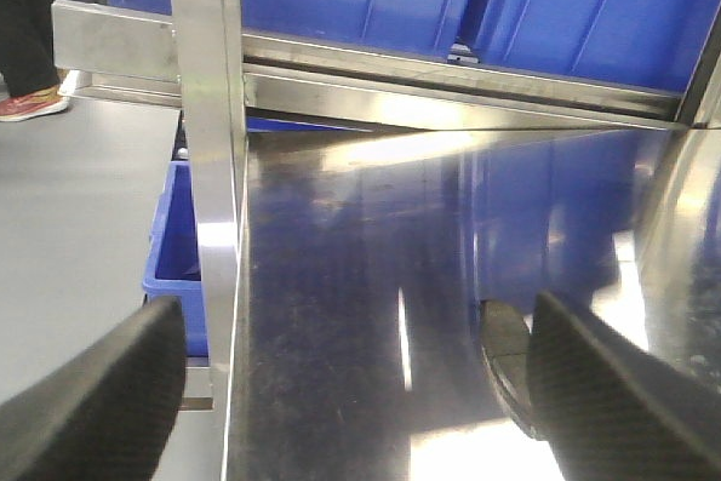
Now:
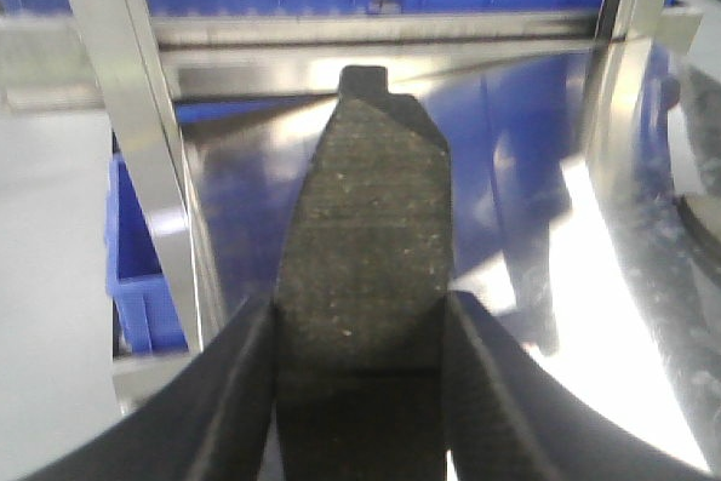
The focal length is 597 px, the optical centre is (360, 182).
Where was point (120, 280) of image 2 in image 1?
[157, 279]
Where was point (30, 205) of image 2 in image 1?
[90, 194]
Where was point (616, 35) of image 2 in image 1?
[697, 121]
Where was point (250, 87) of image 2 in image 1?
[321, 111]
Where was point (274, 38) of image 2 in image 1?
[352, 68]
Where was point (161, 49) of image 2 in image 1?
[245, 61]
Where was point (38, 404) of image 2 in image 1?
hidden
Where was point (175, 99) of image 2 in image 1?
[248, 111]
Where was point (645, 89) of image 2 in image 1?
[719, 179]
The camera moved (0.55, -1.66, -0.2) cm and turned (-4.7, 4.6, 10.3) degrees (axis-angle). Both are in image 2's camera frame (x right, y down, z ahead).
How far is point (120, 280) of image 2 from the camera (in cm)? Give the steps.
In image 1: (157, 279)
Lens distortion: small
Without the rotation = (157, 279) rotated by (4.7, -4.6, -10.3) degrees = (122, 271)
Disparity in y = 271 - 280 = -9 px, too small to triangulate
Estimated depth ≈ 88.5 cm
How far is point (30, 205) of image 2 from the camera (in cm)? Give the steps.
In image 1: (90, 194)
Lens distortion: small
Without the rotation = (90, 194) rotated by (4.7, -4.6, -10.3) degrees = (33, 199)
Disparity in y = 199 - 205 = -6 px, too small to triangulate
Estimated depth ≈ 169.4 cm
